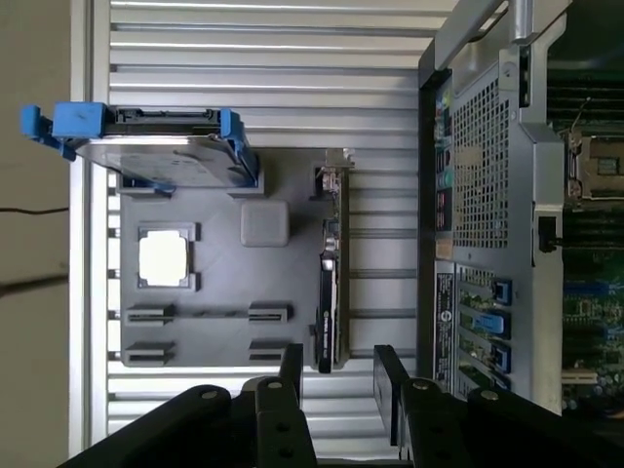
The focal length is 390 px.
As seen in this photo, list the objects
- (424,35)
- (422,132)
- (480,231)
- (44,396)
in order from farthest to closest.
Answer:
1. (44,396)
2. (424,35)
3. (422,132)
4. (480,231)

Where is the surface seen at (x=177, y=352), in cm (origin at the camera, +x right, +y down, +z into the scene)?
(-12.8, 10.9, 36.4)

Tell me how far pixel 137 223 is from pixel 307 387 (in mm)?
226

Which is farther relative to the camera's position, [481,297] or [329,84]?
[329,84]

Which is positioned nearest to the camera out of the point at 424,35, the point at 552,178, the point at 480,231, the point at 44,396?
the point at 552,178

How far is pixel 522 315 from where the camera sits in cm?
21.8

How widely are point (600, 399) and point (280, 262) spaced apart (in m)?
0.324

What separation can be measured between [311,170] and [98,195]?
206mm

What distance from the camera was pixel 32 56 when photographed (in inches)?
45.94

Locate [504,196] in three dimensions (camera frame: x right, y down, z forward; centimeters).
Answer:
(11.9, -2.6, 23.7)

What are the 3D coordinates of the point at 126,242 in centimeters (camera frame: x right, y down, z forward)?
(-17.6, 0.4, 36.2)

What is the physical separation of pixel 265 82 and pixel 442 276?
25.1 centimetres

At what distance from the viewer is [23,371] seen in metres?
1.160

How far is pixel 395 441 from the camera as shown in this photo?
118 mm

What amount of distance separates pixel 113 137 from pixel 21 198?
1239 mm

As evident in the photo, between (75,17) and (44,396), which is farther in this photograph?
(44,396)

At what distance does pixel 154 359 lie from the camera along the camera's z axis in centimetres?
34.1

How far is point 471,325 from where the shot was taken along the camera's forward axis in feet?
1.052

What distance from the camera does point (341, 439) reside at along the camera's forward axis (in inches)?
14.83

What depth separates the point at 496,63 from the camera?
24.6cm

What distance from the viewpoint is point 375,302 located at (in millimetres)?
377

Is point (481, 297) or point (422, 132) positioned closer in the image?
point (481, 297)

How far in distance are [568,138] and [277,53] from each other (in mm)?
289
